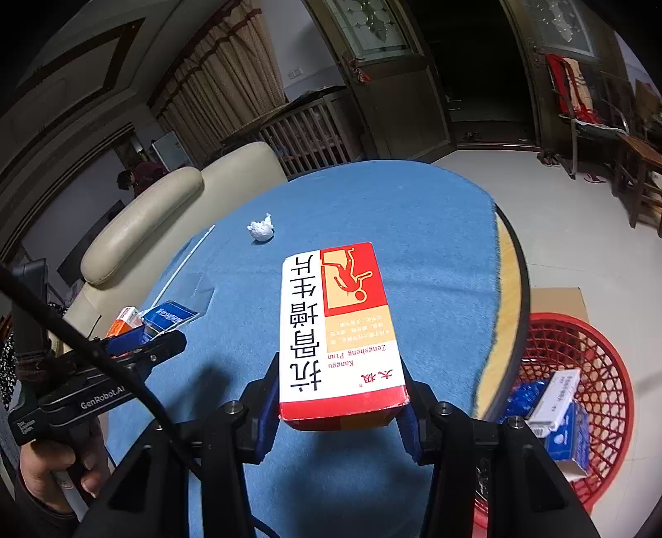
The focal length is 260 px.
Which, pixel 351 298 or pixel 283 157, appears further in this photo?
pixel 283 157

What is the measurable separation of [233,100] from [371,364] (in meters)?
3.655

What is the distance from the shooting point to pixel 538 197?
3.785 ft

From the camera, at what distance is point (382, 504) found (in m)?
0.133

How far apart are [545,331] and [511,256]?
0.102 meters

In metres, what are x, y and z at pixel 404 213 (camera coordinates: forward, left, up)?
(0.375, -0.109, 0.122)

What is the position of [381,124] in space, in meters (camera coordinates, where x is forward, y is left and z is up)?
(1.566, -0.345, 1.233)

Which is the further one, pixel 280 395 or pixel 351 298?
pixel 351 298

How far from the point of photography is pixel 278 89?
2.162 m

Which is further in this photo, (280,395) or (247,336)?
(247,336)

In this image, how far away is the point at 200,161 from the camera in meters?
3.502

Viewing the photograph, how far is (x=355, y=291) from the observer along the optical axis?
11.0 centimetres

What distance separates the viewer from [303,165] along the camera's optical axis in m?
2.190

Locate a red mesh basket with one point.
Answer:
(579,331)

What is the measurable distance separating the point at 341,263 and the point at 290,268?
2.6cm

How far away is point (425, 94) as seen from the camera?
61.14 inches

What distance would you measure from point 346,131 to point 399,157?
478 mm

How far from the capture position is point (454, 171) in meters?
1.695
